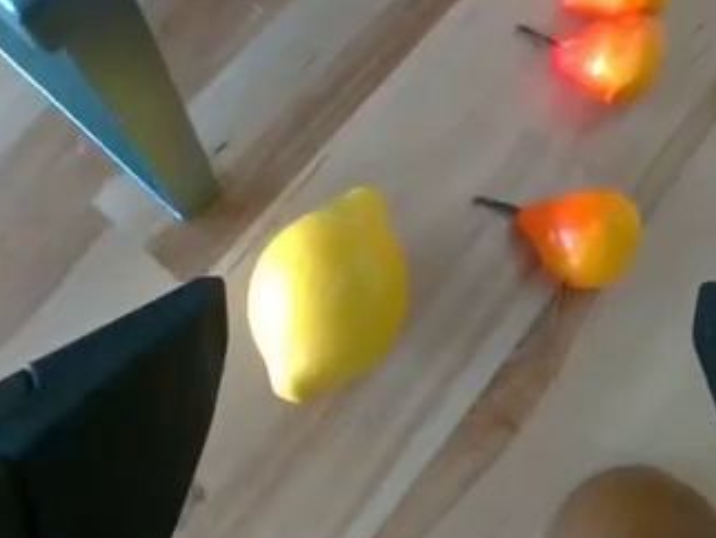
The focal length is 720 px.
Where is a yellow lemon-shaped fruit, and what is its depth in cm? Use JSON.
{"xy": [330, 272], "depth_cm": 18.8}
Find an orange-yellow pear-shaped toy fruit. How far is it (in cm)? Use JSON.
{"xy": [581, 227], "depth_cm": 21.0}
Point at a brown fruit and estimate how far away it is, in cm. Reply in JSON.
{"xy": [641, 532], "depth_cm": 18.7}
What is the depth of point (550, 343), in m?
0.226
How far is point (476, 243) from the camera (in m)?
0.232
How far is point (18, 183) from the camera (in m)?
0.225
